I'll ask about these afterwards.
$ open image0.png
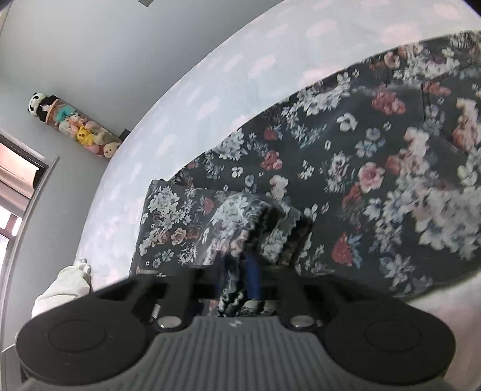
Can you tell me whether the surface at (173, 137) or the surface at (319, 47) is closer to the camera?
surface at (319, 47)
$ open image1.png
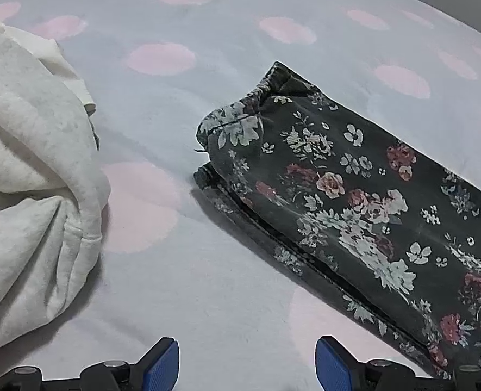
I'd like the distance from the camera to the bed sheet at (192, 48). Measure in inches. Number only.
14.1
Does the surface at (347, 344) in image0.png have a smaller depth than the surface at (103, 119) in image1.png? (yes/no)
yes
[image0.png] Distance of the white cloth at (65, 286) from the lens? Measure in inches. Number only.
19.3
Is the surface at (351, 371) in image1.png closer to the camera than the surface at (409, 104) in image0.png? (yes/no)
yes
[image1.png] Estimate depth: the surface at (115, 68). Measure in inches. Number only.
12.6
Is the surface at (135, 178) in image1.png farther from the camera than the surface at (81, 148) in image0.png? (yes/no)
no
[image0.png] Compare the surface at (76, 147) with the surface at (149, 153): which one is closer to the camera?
surface at (149, 153)
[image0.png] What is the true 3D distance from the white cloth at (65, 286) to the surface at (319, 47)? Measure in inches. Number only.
33.6
